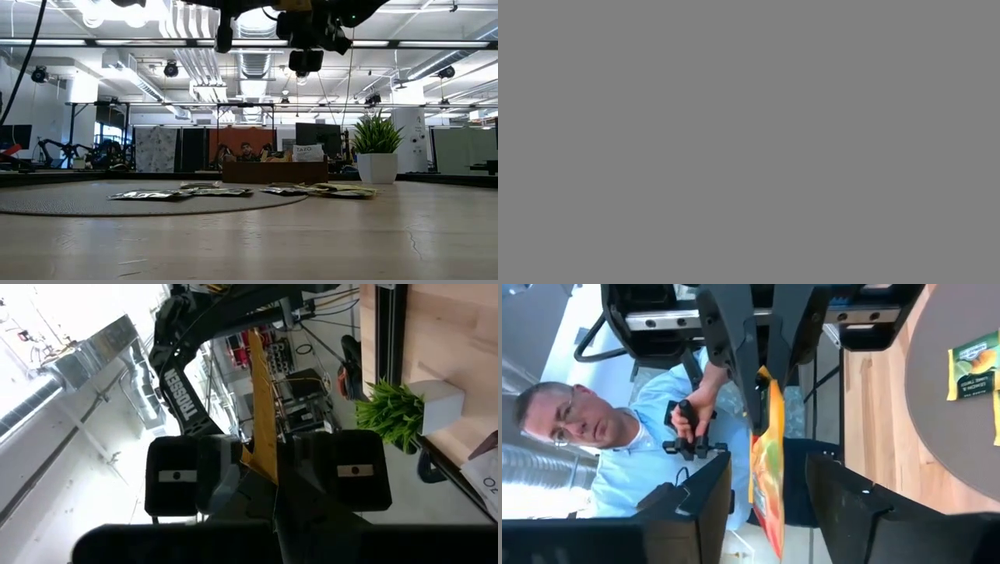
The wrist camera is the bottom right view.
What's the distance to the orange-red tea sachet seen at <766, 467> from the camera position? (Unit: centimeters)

About 10.3 centimeters.

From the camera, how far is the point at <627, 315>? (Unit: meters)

About 0.160 meters.

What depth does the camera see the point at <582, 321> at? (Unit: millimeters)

About 2864 millimeters.

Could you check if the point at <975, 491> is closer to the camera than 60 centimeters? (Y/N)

Y.

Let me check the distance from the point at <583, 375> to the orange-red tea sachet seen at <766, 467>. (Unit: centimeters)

About 323.9 centimeters.

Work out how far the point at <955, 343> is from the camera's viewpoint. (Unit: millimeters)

About 351 millimeters.

